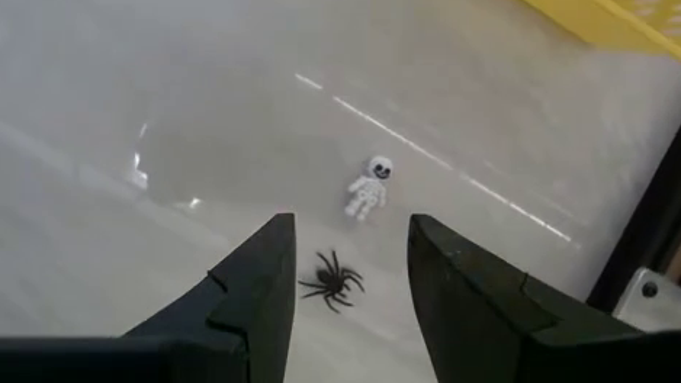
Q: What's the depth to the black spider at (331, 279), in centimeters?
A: Roughly 26.0 cm
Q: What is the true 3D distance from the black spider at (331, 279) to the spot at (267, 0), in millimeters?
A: Roughly 149 mm
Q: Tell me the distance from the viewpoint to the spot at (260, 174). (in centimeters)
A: Roughly 24.2 cm
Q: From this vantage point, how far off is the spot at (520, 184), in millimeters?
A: Roughly 276 mm
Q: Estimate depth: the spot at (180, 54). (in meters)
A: Roughly 0.224 m
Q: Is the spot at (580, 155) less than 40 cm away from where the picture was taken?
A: Yes
